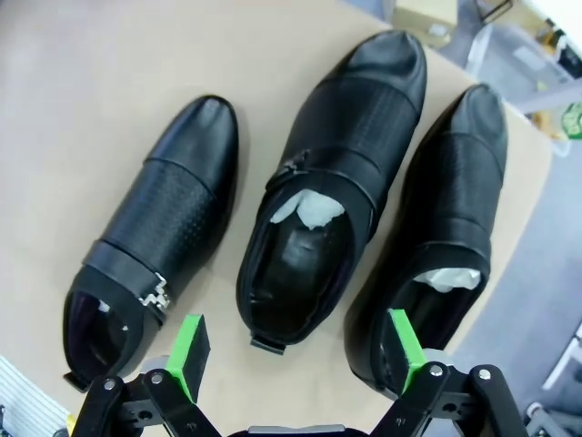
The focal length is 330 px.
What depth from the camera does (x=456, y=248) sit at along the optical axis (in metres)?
0.19

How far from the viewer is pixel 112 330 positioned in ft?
0.73

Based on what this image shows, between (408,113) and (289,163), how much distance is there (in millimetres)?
103

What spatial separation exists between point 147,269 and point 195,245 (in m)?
0.05

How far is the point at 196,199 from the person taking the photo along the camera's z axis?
0.24 meters

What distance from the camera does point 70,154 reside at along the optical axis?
284mm

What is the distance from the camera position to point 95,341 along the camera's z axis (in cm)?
22.4

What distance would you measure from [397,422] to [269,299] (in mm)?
159

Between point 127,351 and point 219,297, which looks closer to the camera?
point 127,351

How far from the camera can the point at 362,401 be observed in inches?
12.29

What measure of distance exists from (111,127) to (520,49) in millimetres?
1457

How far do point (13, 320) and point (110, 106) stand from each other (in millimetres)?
320

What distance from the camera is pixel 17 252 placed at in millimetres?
303

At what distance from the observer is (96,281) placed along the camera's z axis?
0.20 meters

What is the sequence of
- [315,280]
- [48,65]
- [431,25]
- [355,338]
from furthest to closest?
[431,25] > [48,65] > [355,338] > [315,280]

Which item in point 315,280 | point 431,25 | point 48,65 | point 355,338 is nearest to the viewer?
point 315,280

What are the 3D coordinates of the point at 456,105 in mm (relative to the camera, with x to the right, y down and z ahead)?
(140, -102, 242)

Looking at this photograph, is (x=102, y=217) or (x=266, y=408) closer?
(x=102, y=217)

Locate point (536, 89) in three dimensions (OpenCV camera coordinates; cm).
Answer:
(105.9, -58.6, 104.9)

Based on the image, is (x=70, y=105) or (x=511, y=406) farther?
(x=70, y=105)

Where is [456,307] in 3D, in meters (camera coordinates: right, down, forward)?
(0.127, 0.062, 0.227)

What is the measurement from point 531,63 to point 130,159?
1.50 metres

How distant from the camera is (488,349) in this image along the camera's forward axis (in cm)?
124.5
